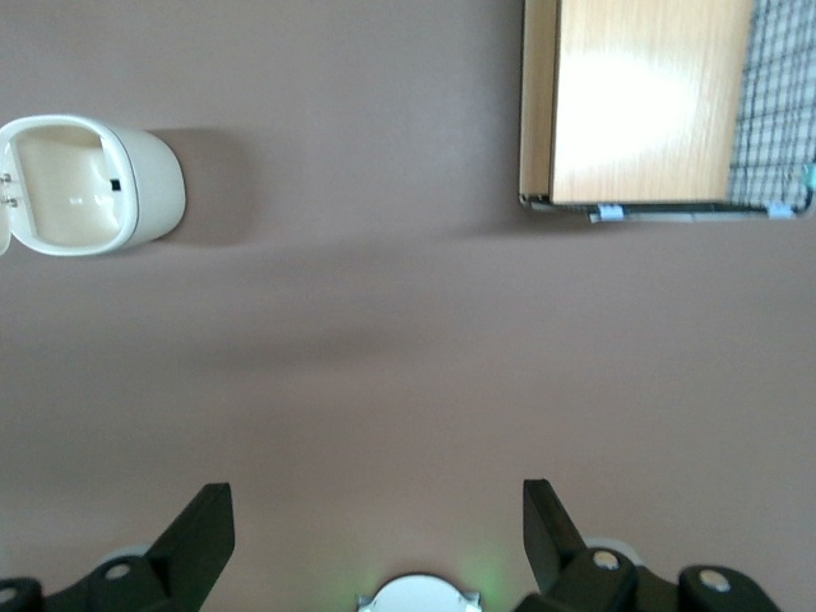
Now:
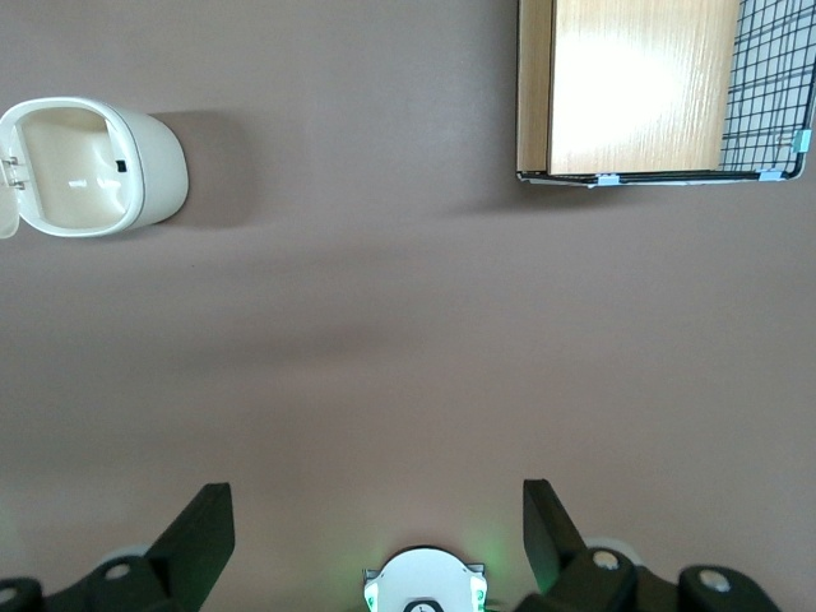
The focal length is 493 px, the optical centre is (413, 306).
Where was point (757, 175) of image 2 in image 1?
[766, 209]
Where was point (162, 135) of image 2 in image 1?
[159, 153]
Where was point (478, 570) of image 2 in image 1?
[474, 598]
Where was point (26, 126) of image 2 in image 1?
[20, 143]
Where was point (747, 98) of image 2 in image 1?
[756, 129]
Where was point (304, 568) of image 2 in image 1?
[295, 592]
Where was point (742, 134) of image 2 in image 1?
[750, 164]
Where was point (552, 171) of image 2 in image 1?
[554, 198]
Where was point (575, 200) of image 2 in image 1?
[578, 225]
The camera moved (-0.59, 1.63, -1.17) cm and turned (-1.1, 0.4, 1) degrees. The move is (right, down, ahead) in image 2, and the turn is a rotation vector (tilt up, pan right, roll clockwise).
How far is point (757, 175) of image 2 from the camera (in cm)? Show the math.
In image 1: (766, 209)
Lens distortion: small
Corrected for the turn = (766, 209) rotated by (1.1, -0.4, -1) degrees = (760, 194)
Disparity in y = 194 − 175 = 19 px
Pixels from centre = 194 − 306 = -112 px
Depth = (focal length × move down − pixels from centre × move ahead) ÷ disparity = (493 × 1.63 − (-112) × (-1.17)) ÷ 19 = (803.59 − 131.04) ÷ 19 = 672.55 ÷ 19 = 35.4 cm
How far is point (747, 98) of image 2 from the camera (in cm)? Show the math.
In image 1: (756, 129)
Lens distortion: small
Corrected for the turn = (756, 129) rotated by (1.1, -0.4, -1) degrees = (750, 113)
Disparity in y = 113 − 98 = 15 px
Pixels from centre = 113 − 306 = -193 px
Depth = (focal length × move down − pixels from centre × move ahead) ÷ disparity = (493 × 1.63 − (-193) × (-1.17)) ÷ 15 = (803.59 − 225.81) ÷ 15 = 577.78 ÷ 15 = 38.5 cm
